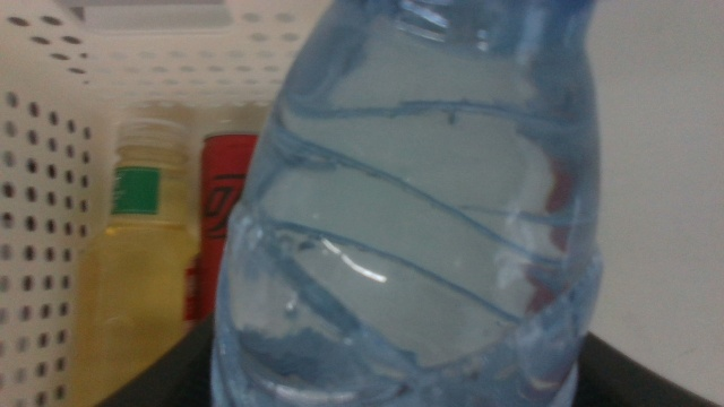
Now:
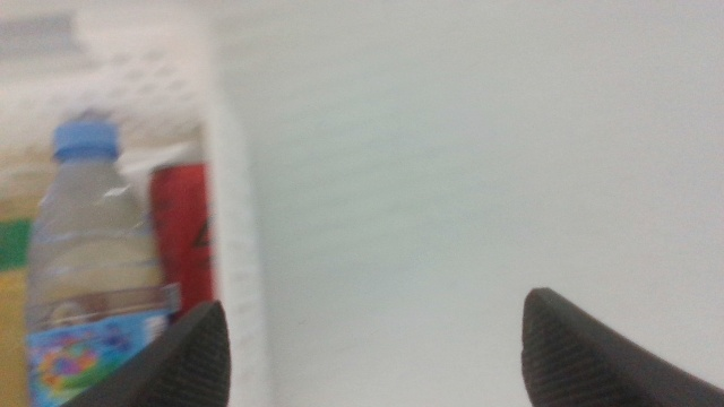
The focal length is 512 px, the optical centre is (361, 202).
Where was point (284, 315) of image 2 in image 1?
hidden
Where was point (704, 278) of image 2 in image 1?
out of view
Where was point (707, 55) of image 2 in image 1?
out of view
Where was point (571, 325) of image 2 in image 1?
on the gripper
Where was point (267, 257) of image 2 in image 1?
hidden
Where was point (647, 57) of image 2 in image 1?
out of view
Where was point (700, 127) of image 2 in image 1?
out of view
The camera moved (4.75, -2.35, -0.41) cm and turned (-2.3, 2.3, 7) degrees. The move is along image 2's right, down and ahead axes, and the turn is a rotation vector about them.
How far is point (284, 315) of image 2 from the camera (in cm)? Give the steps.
Same point in image 1: hidden, so can't triangulate
Depth ≈ 34.7 cm
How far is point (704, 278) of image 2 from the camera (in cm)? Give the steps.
Same point in image 1: out of view, so can't triangulate
Depth ≈ 34.7 cm
